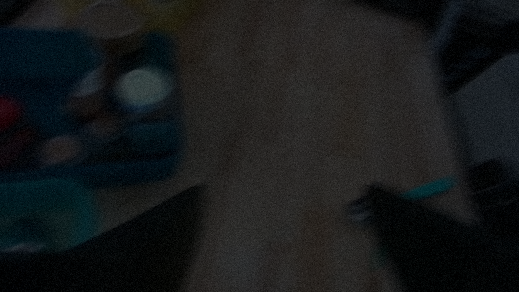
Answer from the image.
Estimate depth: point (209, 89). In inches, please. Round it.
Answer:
It's about 16 in away.
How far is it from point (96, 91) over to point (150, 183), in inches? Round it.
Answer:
Estimated: 5 in.
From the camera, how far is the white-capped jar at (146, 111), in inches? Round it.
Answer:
Looks like 10 in.
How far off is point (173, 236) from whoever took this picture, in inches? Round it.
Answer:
Somewhere near 3 in.
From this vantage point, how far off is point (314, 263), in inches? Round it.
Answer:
12 in.
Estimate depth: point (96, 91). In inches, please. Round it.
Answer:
10 in.
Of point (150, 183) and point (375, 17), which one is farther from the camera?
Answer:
My answer is point (375, 17).
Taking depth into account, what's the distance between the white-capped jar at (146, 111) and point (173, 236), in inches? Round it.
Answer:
I'd say 8 in.
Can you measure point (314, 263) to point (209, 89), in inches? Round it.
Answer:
Best guess: 11 in.
